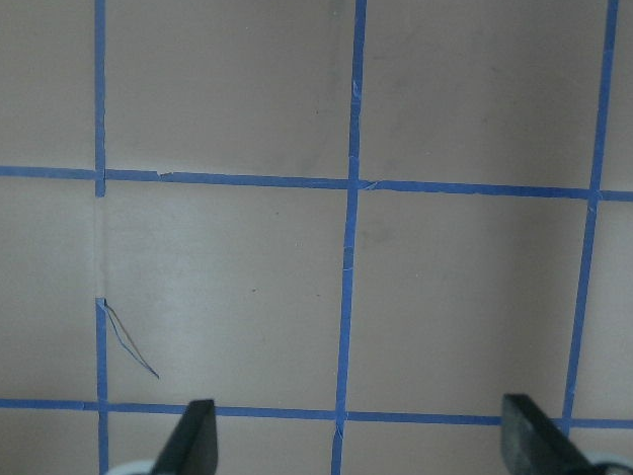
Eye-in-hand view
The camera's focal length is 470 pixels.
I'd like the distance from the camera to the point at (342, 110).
In camera coordinates, the point at (342, 110) has a depth of 451 mm.
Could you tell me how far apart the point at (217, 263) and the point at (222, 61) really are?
In the real scene, the point at (217, 263) and the point at (222, 61) are separated by 195 mm, point to point.
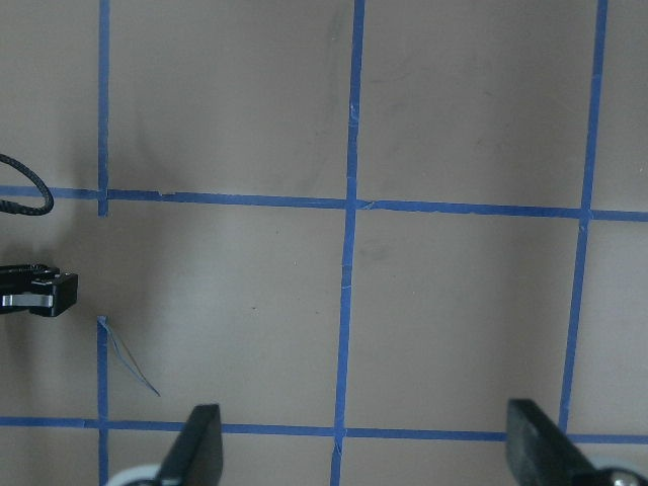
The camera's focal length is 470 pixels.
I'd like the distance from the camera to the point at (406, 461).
In camera coordinates, the point at (406, 461) has a depth of 502 mm.
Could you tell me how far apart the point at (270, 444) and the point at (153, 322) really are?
In the real scene, the point at (270, 444) and the point at (153, 322) are separated by 178 mm, point to point.
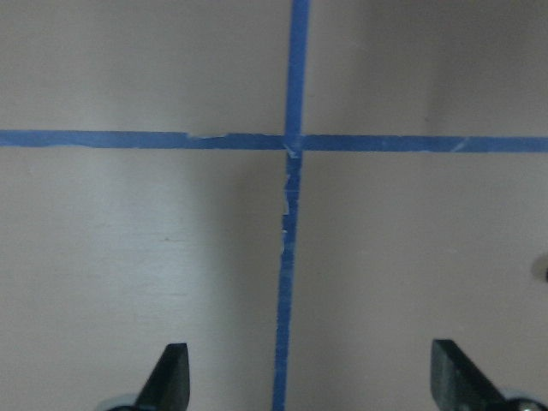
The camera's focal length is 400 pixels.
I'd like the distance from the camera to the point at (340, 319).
In camera coordinates, the point at (340, 319) has a depth of 286 mm.
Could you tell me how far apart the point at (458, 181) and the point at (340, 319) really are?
In the real scene, the point at (458, 181) and the point at (340, 319) are separated by 124 mm, point to point.
